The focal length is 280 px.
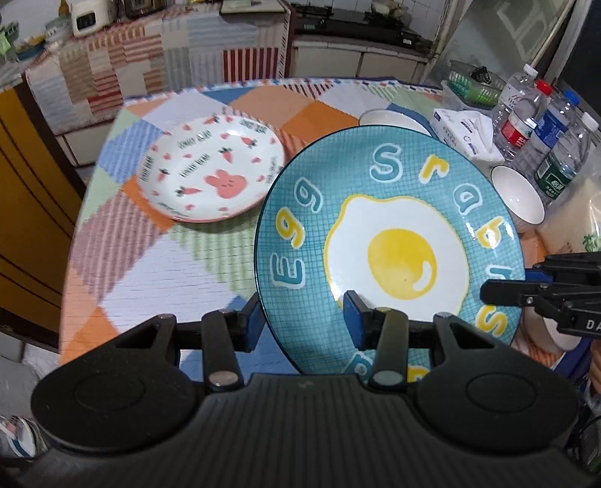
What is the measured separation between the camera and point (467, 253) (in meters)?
0.184

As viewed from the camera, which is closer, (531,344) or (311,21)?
(531,344)

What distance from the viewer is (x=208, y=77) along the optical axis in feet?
3.608

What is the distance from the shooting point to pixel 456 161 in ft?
0.615

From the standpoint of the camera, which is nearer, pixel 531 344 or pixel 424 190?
pixel 424 190

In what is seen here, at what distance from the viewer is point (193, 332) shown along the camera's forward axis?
9.3 centimetres

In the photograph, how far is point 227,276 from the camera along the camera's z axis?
29.4 cm

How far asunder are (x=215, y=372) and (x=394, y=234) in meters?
0.155

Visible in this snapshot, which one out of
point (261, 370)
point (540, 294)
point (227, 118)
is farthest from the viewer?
point (227, 118)

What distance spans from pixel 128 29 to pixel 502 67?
4.965ft

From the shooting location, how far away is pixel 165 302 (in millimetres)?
268

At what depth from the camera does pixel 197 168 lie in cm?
36.4

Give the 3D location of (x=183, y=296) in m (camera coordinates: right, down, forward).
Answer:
(-0.129, 0.069, 0.275)

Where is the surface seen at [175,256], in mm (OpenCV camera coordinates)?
(-148, 29, 299)

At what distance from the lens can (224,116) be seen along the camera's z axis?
15.53 inches

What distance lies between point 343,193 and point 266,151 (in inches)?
8.76

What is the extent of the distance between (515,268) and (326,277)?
0.143 m

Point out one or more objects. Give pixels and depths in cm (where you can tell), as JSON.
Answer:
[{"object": "yellow cabinet", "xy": [22, 194]}, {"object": "patchwork tablecloth", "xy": [180, 269], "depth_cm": 29.1}, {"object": "blue egg plate", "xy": [390, 247], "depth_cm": 18.4}, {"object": "bunny plate", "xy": [212, 169], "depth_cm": 36.5}]
